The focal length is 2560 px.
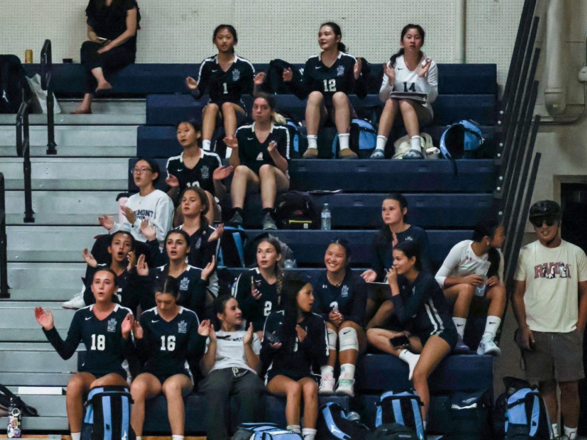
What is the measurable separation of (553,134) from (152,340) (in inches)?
281

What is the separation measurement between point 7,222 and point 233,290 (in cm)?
339

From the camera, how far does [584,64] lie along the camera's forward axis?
929 inches

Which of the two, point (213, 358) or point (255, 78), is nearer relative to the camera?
point (213, 358)

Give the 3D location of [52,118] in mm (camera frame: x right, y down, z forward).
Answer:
(-2096, -879, 22214)

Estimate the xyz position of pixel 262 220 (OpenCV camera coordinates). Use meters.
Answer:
(-0.25, 0.01, 20.69)

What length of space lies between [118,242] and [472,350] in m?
2.70

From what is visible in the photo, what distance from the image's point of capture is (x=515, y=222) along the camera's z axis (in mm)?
19630

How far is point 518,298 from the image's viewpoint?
19.2 meters

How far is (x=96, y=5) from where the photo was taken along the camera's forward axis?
24.2m

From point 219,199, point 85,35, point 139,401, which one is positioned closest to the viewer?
point 139,401

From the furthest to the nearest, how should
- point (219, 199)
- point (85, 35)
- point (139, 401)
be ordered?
point (85, 35) > point (219, 199) > point (139, 401)

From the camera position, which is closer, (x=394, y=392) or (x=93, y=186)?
(x=394, y=392)

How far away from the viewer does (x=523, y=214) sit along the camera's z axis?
63.2ft

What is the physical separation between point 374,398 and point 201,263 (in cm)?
185

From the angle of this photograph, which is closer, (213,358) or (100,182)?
(213,358)

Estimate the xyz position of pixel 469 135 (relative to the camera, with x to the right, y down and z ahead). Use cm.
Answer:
(149, -71, 2175)

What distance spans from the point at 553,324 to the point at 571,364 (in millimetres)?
347

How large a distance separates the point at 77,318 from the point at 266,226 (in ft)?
9.94

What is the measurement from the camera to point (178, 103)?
23117 millimetres

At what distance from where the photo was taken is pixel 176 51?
25226mm

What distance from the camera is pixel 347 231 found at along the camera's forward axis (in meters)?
20.2

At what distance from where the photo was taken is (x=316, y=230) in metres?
20.2
